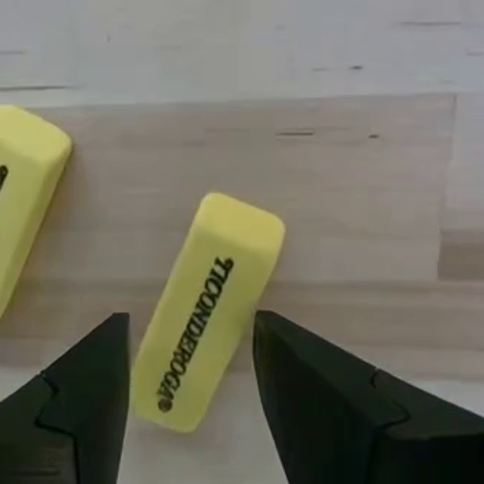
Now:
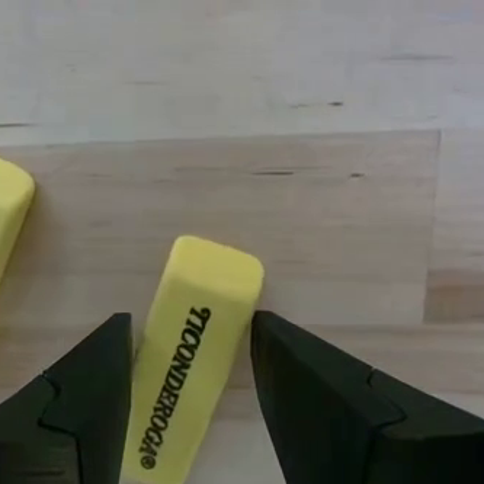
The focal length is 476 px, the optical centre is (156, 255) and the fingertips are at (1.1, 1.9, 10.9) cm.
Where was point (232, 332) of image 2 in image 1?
[253, 286]
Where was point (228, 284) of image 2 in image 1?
[251, 240]
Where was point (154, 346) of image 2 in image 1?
[178, 295]
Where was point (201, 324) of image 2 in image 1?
[224, 275]
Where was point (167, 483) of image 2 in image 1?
[183, 426]
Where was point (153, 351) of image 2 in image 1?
[176, 299]
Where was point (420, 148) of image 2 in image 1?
[436, 111]
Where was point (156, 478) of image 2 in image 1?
[171, 421]
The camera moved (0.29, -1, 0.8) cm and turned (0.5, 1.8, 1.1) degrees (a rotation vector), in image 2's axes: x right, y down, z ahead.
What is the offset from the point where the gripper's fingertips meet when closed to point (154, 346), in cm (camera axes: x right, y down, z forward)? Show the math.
Same point in image 1: (178, 295)
Lens distortion: small
Without the rotation = (178, 295) rotated by (-0.5, -1.8, -1.1) degrees = (164, 299)
Disparity in y = 299 - 346 = -47 px
Pixels from centre = 299 - 255 = 44 px
Depth = (focal length * move down - pixels from centre * move ahead) / disparity = (476 * (-1) - 44 * 0.8) / (-47) = (-476 - 35.2) / (-47) = -511.2 / (-47) = 10.9 cm
Right of the camera = (x - centre x) * depth / focal length = (154 - 156) * 10.9 / 476 = 0.0 cm
Down from the camera = (y - centre y) * depth / focal length = (346 - 255) * 10.9 / 476 = 2.1 cm
Offset = (right, down, depth) - fingertips = (0.0, 2.1, 10.9) - (1.1, 1.9, 10.9) = (-1.1, 0.2, 0.0) cm
Between the fingers? yes
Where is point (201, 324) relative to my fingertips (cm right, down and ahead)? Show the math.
Same point in image 1: (224, 275)
Lens distortion: small
Without the rotation = (224, 275) rotated by (-0.5, -1.8, -1.1) degrees = (209, 278)
Disparity in y = 278 - 324 = -46 px
Pixels from centre = 278 - 255 = 23 px
Depth = (focal length * move down - pixels from centre * move ahead) / disparity = (476 * (-1) - 23 * 0.8) / (-46) = (-476 - 18.4) / (-46) = -494.4 / (-46) = 10.7 cm
Right of the camera = (x - centre x) * depth / focal length = (201 - 156) * 10.7 / 476 = 1.0 cm
Down from the camera = (y - centre y) * depth / focal length = (324 - 255) * 10.7 / 476 = 1.6 cm
Offset = (right, down, depth) - fingertips = (1.0, 1.6, 10.7) - (1.1, 1.9, 10.9) = (-0.1, -0.3, -0.2) cm
Between the fingers? yes
